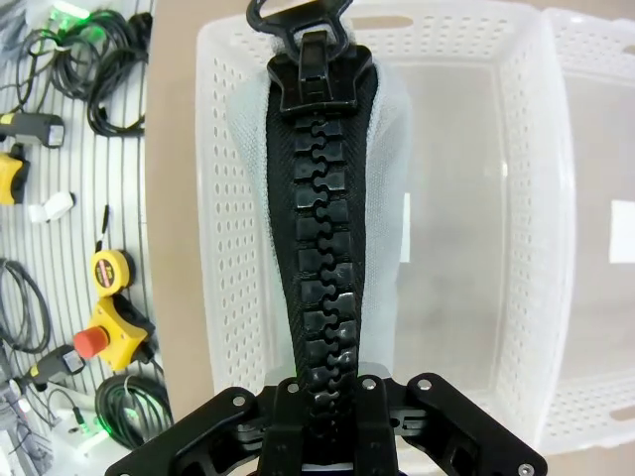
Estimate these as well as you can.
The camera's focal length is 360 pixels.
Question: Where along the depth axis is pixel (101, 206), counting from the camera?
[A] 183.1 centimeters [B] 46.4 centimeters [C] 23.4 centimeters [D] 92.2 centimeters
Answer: [B]

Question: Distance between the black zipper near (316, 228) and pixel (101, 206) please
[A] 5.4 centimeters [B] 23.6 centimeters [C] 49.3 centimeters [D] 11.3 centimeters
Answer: [C]

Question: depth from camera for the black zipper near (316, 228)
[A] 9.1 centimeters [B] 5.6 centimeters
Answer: [A]

